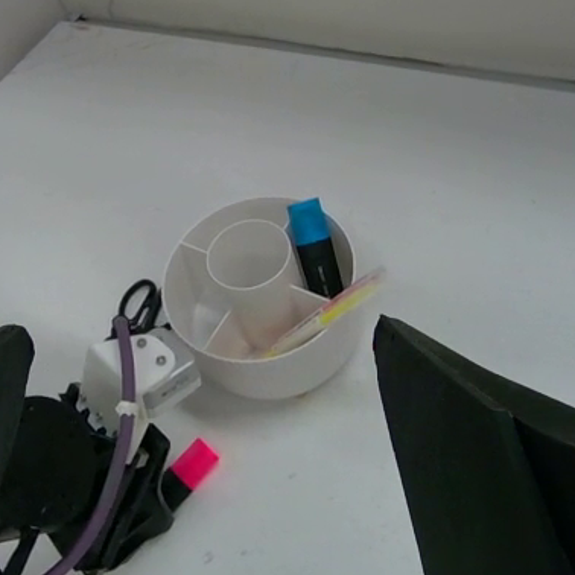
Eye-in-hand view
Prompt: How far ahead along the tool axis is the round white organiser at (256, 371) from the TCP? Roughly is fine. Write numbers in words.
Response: thirteen centimetres

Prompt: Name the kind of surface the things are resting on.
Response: A plain white surface

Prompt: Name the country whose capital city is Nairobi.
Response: Kenya

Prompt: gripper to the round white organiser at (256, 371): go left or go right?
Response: right

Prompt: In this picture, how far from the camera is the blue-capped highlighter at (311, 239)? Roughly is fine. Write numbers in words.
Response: forty-six centimetres

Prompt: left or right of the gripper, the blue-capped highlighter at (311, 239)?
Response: right

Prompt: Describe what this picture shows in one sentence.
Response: A round white divided organiser holding a blue-capped highlighter and a slim pen with yellow and pink parts sits on a white surface, with a pink-capped marker nearby, a robotic device with a purple cable at the lower left and dark gripper fingers at the edges.

